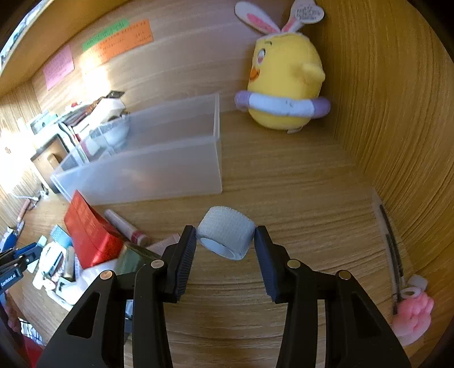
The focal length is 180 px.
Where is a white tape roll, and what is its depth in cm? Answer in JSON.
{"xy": [226, 231], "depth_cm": 10.7}
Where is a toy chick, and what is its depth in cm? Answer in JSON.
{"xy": [281, 97], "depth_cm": 20.0}
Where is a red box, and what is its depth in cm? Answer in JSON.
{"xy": [96, 242], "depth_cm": 12.9}
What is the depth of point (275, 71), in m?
0.196
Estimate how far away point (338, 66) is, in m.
0.176
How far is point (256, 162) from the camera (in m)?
0.232
